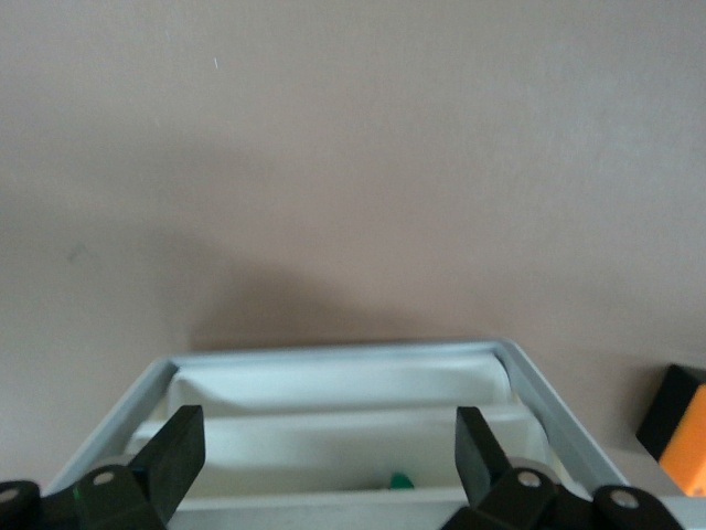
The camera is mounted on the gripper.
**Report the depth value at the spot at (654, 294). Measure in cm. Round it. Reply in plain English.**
It's about 33 cm away.

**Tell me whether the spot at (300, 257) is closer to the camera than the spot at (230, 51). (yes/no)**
No.

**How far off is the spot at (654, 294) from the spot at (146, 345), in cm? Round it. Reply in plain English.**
They're about 41 cm apart.

